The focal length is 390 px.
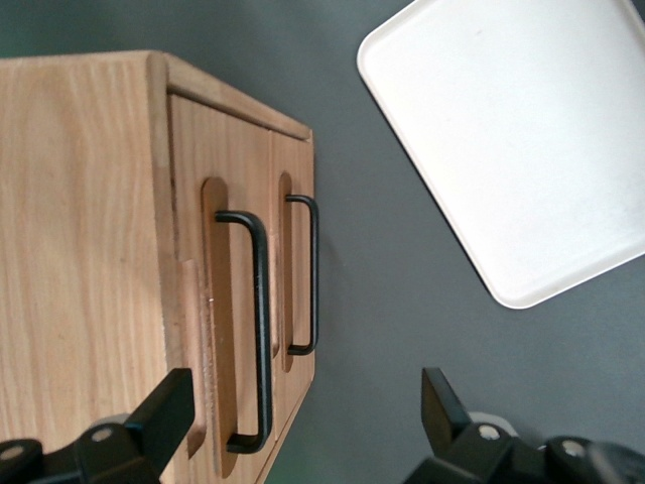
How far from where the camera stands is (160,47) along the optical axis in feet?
1.716

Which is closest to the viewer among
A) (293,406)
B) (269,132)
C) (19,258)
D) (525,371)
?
(19,258)

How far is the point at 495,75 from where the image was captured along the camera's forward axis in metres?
0.446

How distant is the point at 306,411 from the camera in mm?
575

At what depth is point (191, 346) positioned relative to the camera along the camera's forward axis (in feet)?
0.748

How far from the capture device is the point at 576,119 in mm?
436

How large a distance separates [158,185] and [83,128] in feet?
0.157

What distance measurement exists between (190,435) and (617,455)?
0.212 m

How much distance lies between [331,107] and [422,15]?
0.148 meters

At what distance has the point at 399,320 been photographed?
0.521m

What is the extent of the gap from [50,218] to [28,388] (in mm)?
107

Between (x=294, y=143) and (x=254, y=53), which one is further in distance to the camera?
(x=254, y=53)

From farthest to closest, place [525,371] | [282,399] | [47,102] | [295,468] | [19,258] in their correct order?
1. [295,468]
2. [525,371]
3. [282,399]
4. [19,258]
5. [47,102]

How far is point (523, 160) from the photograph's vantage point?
17.92 inches

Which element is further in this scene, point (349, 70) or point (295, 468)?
point (295, 468)

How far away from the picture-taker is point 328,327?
1.786 feet

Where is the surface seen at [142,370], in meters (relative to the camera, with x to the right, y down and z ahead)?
(-0.100, 0.069, 0.208)

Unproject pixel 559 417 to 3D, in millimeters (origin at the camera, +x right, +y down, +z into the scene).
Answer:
(301, 227, 497)

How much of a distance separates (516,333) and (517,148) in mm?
229

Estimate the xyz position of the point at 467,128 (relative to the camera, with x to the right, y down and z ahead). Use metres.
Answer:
(0.167, -0.136, 0.462)

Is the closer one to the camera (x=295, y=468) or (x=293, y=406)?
(x=293, y=406)

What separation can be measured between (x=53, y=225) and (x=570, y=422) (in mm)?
595

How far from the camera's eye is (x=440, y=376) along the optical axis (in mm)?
129
